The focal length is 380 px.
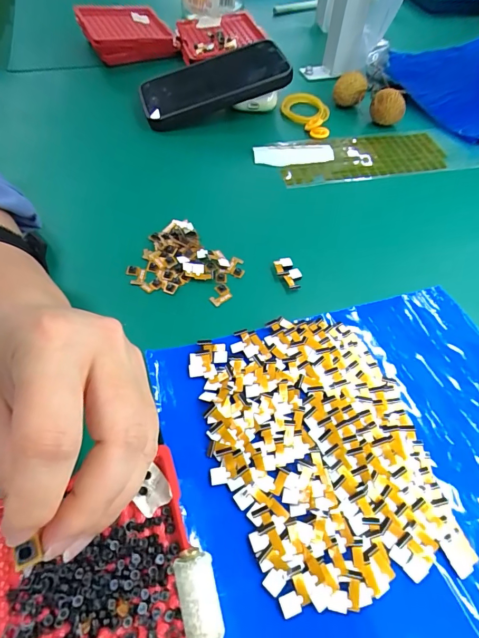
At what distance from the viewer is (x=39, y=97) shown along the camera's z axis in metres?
0.463

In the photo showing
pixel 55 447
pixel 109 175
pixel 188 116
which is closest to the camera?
pixel 55 447

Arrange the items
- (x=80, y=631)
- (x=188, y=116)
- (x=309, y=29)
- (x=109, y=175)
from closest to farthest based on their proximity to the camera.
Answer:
(x=80, y=631) < (x=188, y=116) < (x=109, y=175) < (x=309, y=29)

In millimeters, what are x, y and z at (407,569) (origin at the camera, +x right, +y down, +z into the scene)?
(83, 124, 188)

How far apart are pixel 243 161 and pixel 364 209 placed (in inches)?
5.37

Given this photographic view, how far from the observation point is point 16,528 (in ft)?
0.377

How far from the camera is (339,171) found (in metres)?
0.382

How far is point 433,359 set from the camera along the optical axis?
261mm

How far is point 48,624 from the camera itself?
16.7 centimetres

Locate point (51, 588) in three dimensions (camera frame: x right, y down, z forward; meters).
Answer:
(-0.084, 0.121, 0.170)

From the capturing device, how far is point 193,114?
396mm

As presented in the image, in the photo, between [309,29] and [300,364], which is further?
[309,29]

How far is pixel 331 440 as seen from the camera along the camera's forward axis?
0.725 feet

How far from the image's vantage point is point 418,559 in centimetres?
19.0

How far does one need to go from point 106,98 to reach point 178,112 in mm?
89

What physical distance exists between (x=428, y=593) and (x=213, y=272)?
229mm

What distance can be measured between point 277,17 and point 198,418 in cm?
64.0

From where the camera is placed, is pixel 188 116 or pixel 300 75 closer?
pixel 188 116

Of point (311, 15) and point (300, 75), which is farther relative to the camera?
point (311, 15)

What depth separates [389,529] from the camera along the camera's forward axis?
0.644ft

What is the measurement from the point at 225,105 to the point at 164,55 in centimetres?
16.1

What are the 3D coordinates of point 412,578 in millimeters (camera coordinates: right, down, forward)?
(85, 128, 187)

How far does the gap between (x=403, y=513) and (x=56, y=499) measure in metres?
0.173
